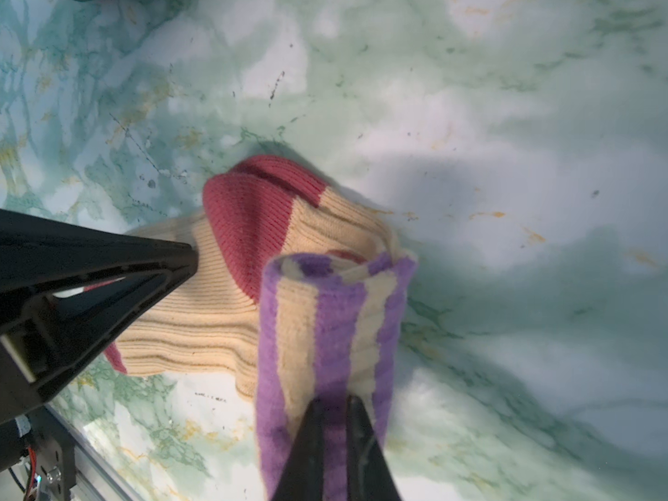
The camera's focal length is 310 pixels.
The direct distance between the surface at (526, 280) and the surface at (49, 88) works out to 34.0 centimetres.
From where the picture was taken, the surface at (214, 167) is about 15.6 centimetres away.
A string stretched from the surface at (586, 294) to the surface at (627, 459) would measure 4.6 centimetres.
